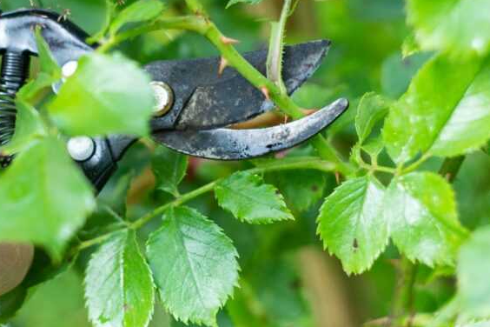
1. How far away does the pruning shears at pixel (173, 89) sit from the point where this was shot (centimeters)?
37.4 centimeters
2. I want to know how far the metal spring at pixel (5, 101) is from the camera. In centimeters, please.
39.0 centimeters
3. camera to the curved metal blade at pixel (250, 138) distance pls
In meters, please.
0.364 meters
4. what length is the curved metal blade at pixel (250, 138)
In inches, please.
2.2 inches
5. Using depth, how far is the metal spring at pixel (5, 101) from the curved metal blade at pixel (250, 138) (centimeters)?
8.0 centimeters
